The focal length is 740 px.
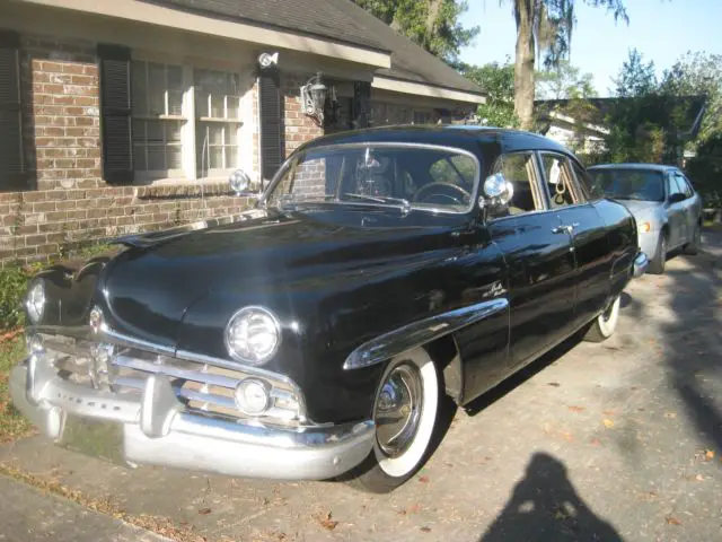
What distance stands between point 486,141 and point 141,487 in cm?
281

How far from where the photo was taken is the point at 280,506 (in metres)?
3.60

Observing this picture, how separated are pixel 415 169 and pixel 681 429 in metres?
2.28

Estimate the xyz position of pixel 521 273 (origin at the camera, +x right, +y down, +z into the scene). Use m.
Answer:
(0.95, 0.02, 4.39)

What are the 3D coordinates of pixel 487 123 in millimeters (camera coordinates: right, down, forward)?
(3410, -3955, 19984)

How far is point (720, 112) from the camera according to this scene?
5612 centimetres

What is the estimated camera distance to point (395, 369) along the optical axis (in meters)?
3.56

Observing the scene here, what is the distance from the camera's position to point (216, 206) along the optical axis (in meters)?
9.48

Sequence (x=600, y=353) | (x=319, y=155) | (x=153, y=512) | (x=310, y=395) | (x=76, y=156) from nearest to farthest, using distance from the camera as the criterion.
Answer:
(x=310, y=395) → (x=153, y=512) → (x=319, y=155) → (x=600, y=353) → (x=76, y=156)

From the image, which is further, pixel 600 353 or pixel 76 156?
pixel 76 156

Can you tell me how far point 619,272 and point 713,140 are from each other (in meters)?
18.4

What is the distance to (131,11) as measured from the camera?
766 centimetres

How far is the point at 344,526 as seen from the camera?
3.39 metres

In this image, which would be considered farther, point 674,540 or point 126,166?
point 126,166

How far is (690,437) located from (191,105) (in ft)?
22.7

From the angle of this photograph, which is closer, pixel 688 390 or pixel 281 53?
pixel 688 390

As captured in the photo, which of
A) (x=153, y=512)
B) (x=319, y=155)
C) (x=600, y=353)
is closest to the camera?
(x=153, y=512)

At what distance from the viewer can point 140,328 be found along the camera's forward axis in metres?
3.25

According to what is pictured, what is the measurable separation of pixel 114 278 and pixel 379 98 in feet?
39.2

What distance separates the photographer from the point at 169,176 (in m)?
9.09

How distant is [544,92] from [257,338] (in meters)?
36.7

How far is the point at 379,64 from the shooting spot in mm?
11820

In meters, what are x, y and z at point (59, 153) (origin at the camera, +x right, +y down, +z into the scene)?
(-3.08, -1.20, 7.58)
